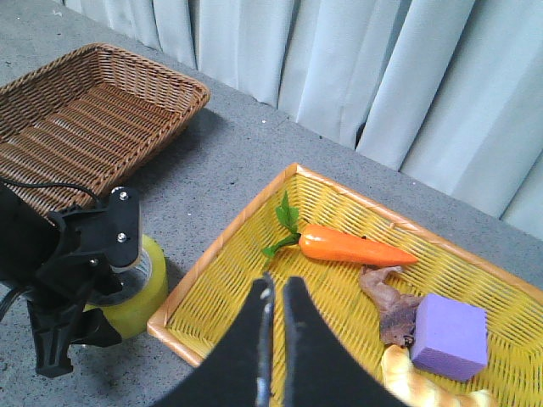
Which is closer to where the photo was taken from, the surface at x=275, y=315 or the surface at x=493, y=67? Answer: surface at x=275, y=315
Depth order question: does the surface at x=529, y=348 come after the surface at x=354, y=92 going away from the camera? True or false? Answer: False.
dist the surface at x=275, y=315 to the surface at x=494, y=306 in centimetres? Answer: 46.7
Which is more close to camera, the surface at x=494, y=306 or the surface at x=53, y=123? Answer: surface at x=494, y=306
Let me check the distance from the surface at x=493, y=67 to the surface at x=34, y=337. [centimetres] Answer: 55.9
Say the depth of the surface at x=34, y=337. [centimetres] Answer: 31.9
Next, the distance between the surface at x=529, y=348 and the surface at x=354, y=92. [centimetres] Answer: 38.8
